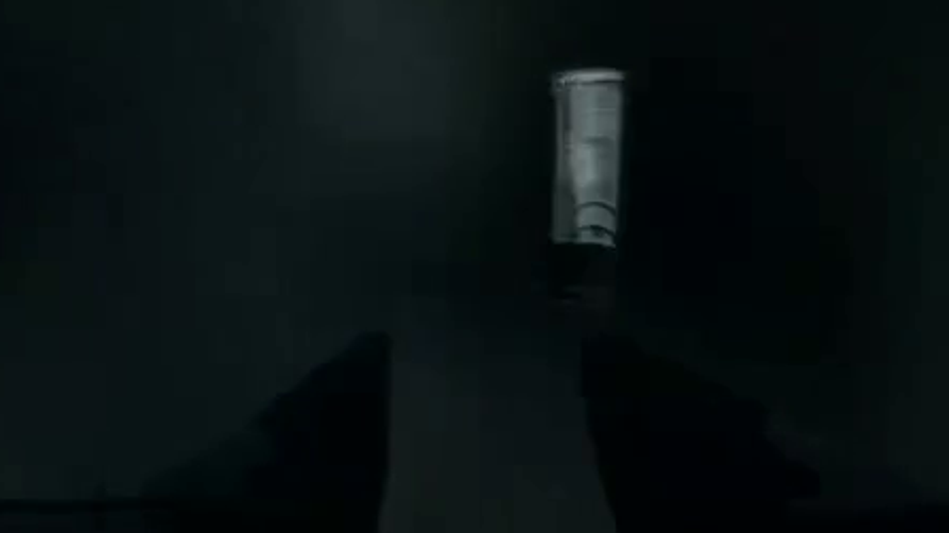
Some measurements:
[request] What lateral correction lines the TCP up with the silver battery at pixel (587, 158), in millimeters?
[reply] 20 mm to the right
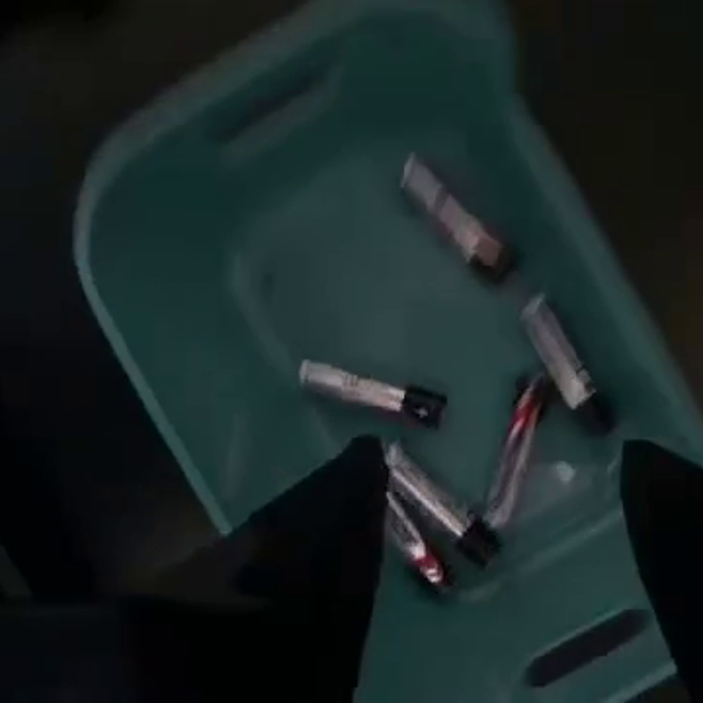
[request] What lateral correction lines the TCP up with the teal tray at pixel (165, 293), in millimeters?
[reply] 77 mm to the left
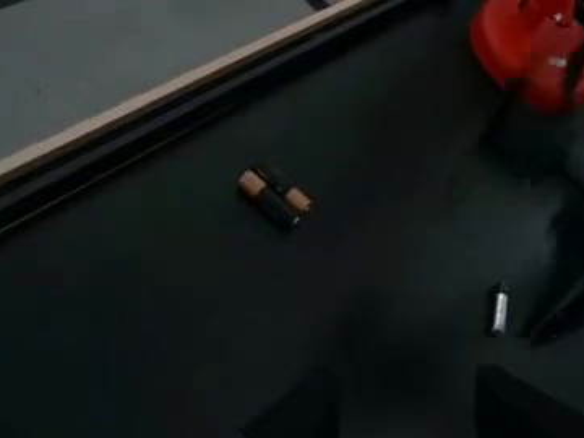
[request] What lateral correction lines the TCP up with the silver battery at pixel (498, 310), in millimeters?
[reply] 102 mm to the right
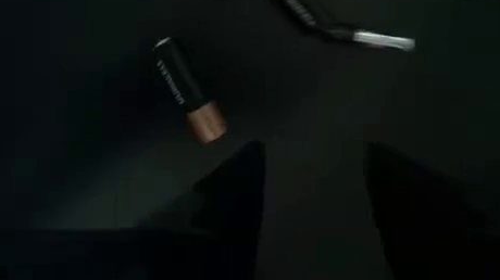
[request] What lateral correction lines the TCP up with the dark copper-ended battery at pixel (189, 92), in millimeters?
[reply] 51 mm to the left
